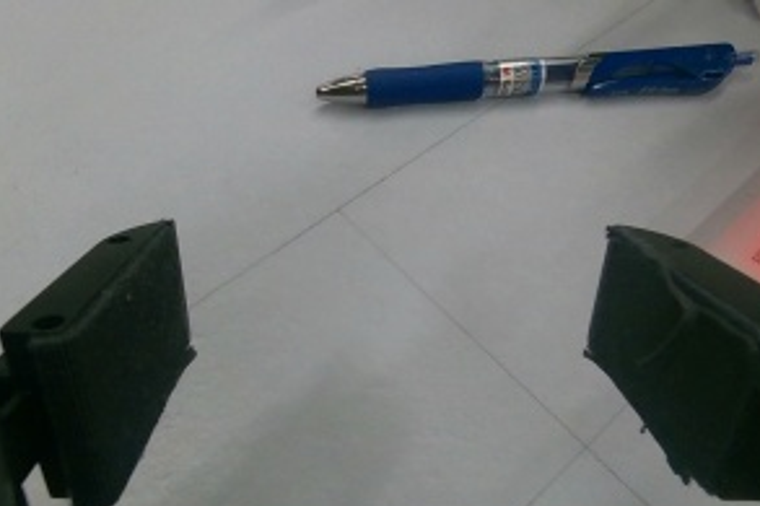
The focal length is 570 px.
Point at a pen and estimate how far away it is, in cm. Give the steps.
Position in the image: (686, 71)
Endpoints: (322, 85), (732, 68)
Size in pixels = √((732 - 322)² + (85 - 68)²) = 410 px
Physical size ≈ 13.6 cm
Distance from the camera = focal length × physical size / size in pixels = 570 × 13.6 / 410 = 18.9 cm
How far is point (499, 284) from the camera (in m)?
0.155
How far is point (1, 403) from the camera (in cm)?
7.2
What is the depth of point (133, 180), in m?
0.172
